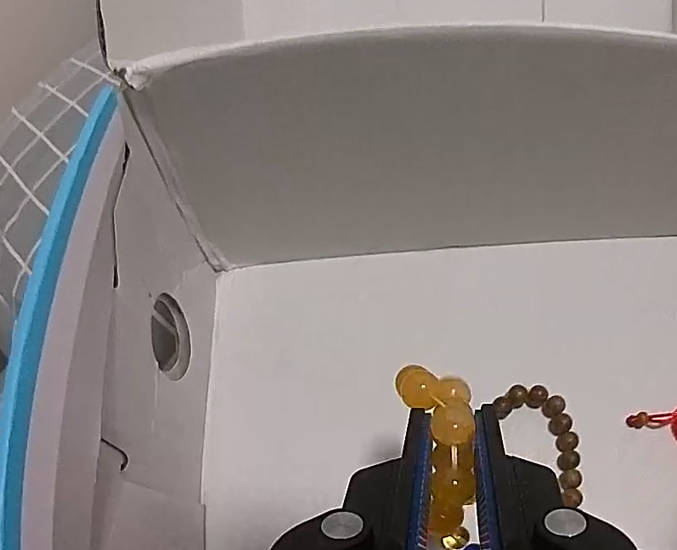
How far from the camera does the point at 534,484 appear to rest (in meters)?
0.082

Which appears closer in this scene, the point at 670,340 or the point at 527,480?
the point at 527,480

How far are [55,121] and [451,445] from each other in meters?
0.398

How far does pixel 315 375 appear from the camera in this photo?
0.220 metres

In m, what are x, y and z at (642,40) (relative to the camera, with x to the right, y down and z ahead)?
(0.100, -0.084, 0.145)

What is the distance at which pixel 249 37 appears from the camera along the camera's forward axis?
1.184 ft

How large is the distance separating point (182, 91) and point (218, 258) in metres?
0.096

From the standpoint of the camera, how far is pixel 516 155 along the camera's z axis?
0.639 feet

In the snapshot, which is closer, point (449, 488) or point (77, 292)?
point (449, 488)

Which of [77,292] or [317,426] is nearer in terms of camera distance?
[77,292]

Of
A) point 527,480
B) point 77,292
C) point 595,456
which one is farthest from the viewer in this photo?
point 595,456

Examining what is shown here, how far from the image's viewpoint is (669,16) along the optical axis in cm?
32.5

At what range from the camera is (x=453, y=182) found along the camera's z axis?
0.683 ft

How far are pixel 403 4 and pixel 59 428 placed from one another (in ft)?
1.144

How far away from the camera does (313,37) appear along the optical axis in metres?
0.155

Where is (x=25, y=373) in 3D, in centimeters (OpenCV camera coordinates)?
(-7.6, 2.1, 10.7)

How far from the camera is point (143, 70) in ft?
0.527

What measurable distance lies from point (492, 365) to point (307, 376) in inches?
3.11

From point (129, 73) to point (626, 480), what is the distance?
240mm

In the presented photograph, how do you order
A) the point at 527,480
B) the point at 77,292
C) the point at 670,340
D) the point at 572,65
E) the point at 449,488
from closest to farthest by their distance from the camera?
1. the point at 527,480
2. the point at 449,488
3. the point at 77,292
4. the point at 572,65
5. the point at 670,340

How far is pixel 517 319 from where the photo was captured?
0.723 feet

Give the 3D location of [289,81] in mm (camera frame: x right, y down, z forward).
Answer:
(-19, -65, 168)

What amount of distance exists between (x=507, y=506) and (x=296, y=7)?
368 millimetres
